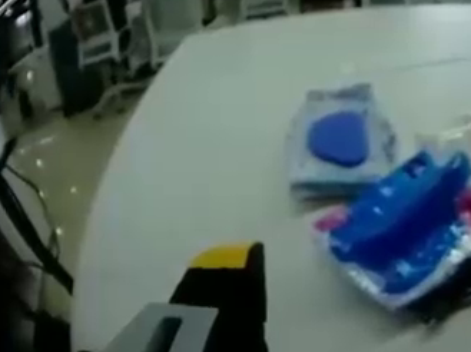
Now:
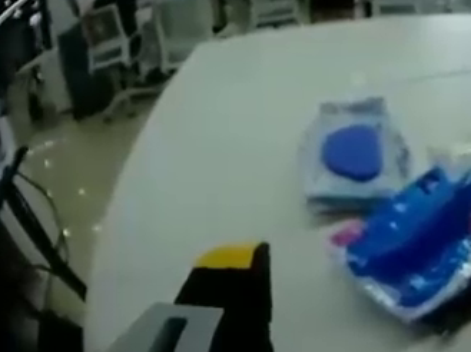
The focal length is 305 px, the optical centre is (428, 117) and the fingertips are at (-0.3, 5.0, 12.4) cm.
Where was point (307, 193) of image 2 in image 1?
[292, 179]
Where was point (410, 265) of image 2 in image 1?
[395, 250]
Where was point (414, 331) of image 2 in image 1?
[400, 319]
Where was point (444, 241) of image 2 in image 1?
[430, 225]
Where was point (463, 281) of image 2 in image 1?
[450, 267]
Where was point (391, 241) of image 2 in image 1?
[376, 225]
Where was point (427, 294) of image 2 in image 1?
[413, 280]
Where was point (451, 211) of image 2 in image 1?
[437, 194]
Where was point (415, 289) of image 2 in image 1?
[401, 276]
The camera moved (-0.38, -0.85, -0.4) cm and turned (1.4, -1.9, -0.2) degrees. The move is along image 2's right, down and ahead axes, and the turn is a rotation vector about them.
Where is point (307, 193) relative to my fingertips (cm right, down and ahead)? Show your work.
Same point in image 1: (292, 179)
Lens distortion: too large to triangulate
Depth ~ 28.5 cm
Right of the camera ~ -12.3 cm
Down from the camera ~ 7.7 cm
From the fingertips = (right, down, depth) - fingertips = (-12.3, 7.7, 28.5) - (-0.3, 5.0, 12.4) = (-12.0, 2.7, 16.1) cm
Between the fingers? no
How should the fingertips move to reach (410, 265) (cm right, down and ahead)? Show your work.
Same point in image 1: (395, 250)
Lens distortion: too large to triangulate
Depth ~ 21.3 cm
Right of the camera ~ -1.4 cm
Down from the camera ~ 11.3 cm
From the fingertips = (right, down, depth) - fingertips = (-1.4, 11.3, 21.3) - (-0.3, 5.0, 12.4) = (-1.1, 6.3, 8.9) cm
Between the fingers? no
